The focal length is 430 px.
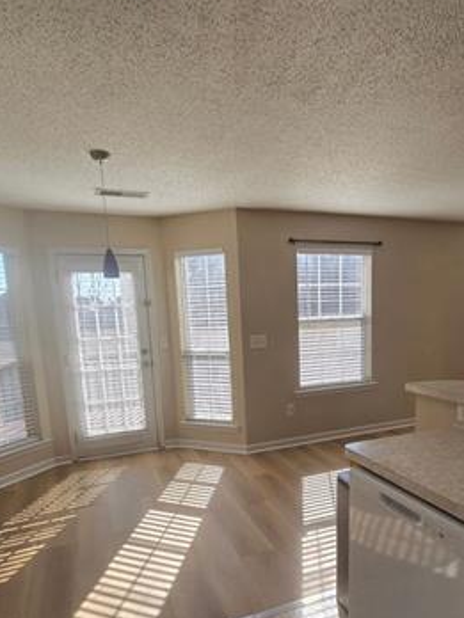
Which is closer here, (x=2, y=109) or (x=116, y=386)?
(x=2, y=109)

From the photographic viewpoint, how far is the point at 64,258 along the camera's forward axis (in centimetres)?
451

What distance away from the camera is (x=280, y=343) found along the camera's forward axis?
4433mm

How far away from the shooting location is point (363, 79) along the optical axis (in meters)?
1.94

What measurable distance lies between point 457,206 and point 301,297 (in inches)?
69.7

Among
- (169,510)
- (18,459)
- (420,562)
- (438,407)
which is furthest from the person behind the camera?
(18,459)

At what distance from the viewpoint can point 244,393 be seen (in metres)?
4.33

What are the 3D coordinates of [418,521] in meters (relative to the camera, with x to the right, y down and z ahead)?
(0.59, 0.67, 1.21)

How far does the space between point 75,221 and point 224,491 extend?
115 inches

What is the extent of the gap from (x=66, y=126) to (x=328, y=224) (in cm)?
281

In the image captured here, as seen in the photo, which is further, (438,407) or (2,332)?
(2,332)

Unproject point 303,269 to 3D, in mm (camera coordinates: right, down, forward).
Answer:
(761, -369, 4587)

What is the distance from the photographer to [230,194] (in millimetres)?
3855

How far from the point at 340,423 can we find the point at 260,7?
398 cm

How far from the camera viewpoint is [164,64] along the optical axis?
1.89 m

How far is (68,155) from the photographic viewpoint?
9.55 feet

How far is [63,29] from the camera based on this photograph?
1.70 m

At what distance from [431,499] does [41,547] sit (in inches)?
102

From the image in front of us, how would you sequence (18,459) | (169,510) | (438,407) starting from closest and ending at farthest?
(438,407) < (169,510) < (18,459)

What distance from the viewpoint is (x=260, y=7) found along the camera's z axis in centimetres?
155

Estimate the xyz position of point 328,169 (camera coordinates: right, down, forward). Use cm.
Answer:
(68, -91, 314)

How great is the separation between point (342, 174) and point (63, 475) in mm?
3586

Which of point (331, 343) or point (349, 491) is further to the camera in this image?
point (331, 343)
